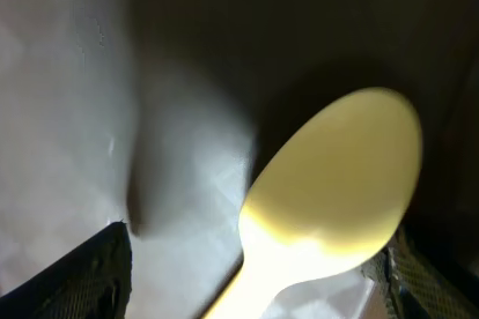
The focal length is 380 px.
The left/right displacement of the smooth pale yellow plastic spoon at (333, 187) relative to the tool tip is 0.7 inches to the right.
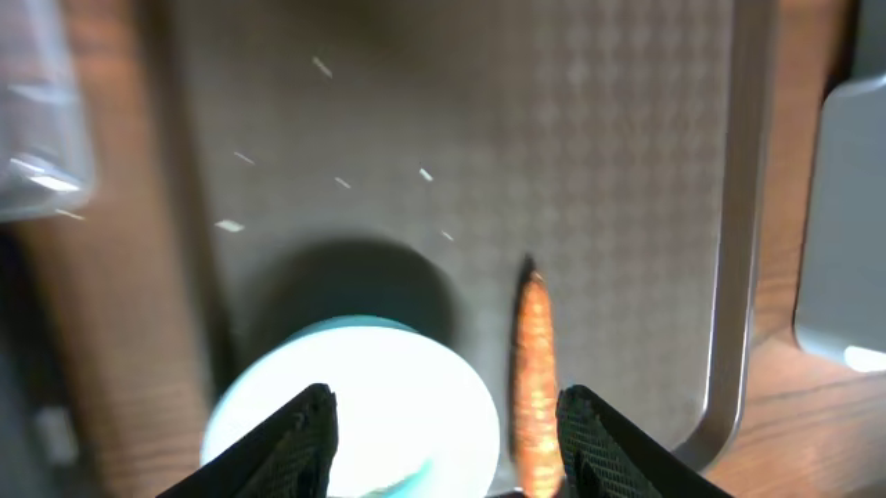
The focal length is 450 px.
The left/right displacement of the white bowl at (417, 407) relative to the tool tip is 0.6 inches to the left.
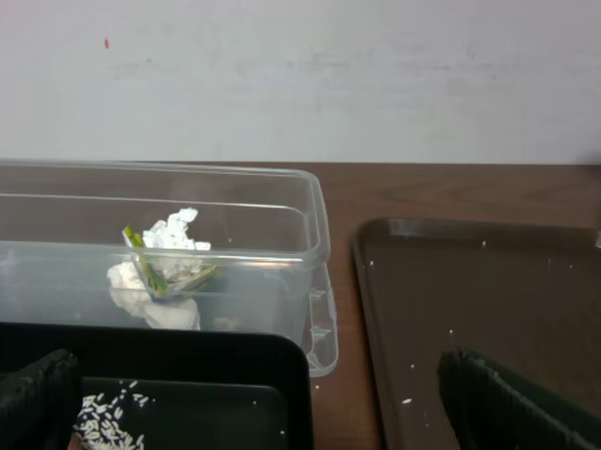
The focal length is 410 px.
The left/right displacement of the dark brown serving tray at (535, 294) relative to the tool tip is 9.8 inches to the right.
